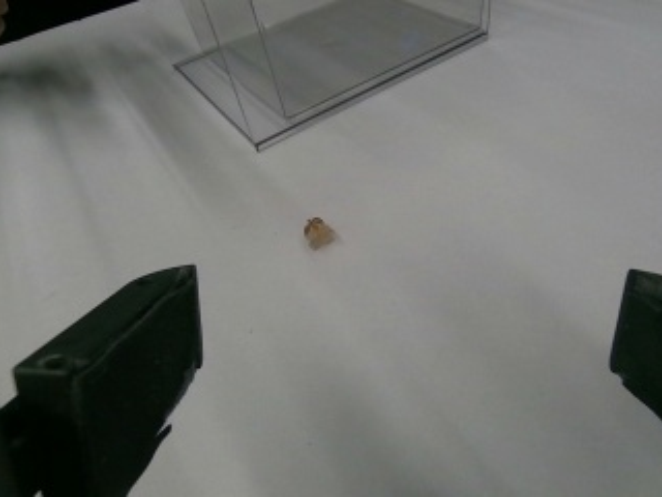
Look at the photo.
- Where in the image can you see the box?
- (336, 52)
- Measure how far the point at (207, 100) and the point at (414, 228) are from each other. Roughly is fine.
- 20 centimeters.
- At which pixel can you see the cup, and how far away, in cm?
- Not in frame.
